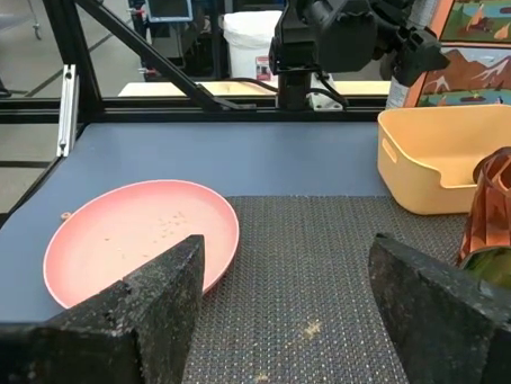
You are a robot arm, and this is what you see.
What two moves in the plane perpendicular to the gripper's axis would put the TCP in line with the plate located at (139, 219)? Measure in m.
left: 0.138 m, then down: 0.128 m
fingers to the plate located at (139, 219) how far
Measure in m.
0.341 m
